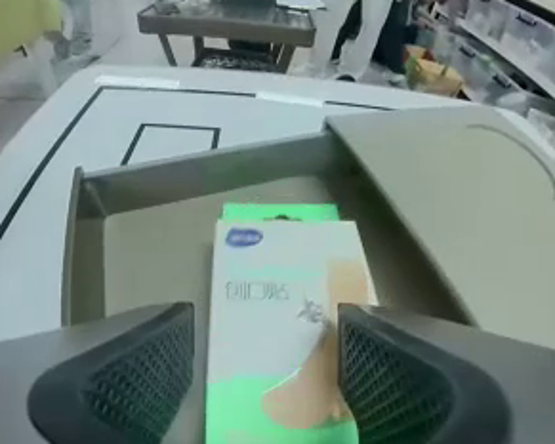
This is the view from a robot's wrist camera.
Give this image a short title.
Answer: Gripper over a box in a drawer
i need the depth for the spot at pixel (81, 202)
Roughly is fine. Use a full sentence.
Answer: The depth of the spot at pixel (81, 202) is 127 millimeters.
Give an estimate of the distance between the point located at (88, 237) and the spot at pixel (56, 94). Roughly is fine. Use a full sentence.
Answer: Measured point to point, the point located at (88, 237) and the spot at pixel (56, 94) are 209 millimeters apart.
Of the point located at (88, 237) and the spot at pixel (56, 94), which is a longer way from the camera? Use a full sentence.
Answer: Between the point located at (88, 237) and the spot at pixel (56, 94), the greater distance from the camera belongs to the spot at pixel (56, 94).
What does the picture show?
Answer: A gripper with two dark, textured fingers is positioned around a green-and-white box with Chinese text, inside an open grey drawer or tray on a white table.
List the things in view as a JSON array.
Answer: ["gripper fingers", "green-and-white box", "grey drawer or tray", "white table with black lines", "cart or small table in the background", "storage bins on shelves"]
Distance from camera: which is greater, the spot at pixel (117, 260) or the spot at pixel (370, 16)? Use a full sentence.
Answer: Of the spot at pixel (117, 260) and the spot at pixel (370, 16), the more remote from the camera is the spot at pixel (370, 16).
